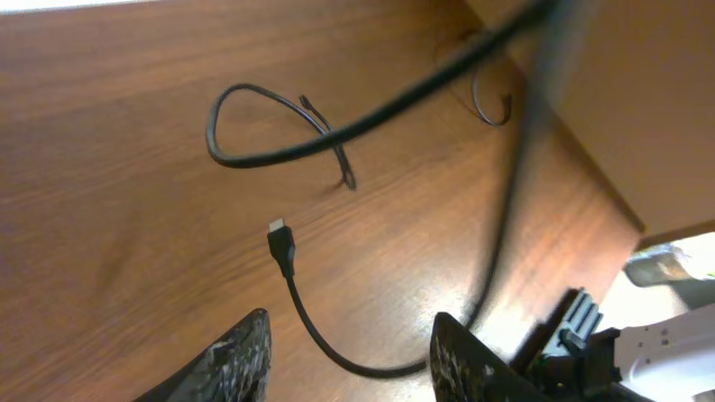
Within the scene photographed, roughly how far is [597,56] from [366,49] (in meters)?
0.509

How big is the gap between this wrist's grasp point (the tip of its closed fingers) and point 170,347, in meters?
0.344

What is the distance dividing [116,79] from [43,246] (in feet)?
0.724

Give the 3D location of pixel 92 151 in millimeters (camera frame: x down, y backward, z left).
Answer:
(-57, -406, 301)

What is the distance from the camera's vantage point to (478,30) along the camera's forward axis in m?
0.887

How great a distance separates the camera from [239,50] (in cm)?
55.0

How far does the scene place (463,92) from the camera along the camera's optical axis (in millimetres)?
751

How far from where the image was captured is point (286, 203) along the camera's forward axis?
1.574 ft

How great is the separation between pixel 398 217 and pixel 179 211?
0.297 meters

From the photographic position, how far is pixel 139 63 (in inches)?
18.64

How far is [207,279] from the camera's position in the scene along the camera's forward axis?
0.402m

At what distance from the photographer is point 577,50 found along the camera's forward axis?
0.799 m

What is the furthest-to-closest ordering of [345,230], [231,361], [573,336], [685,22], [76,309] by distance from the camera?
[685,22], [573,336], [345,230], [76,309], [231,361]

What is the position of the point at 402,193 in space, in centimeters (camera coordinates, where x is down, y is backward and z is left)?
(-1.2, -57.0, -7.0)

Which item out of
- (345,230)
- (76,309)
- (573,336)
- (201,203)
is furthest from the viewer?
(573,336)

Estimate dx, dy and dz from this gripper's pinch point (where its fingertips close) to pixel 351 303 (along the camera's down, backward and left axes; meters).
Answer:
(0.095, -0.365, 0.008)

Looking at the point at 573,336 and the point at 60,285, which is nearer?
the point at 60,285

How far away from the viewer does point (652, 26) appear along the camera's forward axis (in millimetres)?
689

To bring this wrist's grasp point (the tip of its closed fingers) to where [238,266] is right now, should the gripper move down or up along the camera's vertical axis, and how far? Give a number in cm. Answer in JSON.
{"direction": "down", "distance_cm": 4.2}

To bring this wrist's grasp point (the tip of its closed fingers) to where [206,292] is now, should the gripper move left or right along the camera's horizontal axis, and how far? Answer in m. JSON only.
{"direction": "left", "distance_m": 0.166}

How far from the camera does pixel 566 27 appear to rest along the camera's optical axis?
31.34 inches

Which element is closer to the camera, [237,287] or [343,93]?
[237,287]

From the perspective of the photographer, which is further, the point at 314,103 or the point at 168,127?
the point at 314,103

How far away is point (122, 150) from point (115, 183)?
0.044 metres

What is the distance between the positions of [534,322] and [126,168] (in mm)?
616

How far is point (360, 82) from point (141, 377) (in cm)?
52.1

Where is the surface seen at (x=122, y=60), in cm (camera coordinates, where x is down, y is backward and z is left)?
(-18.2, -46.4, 30.5)
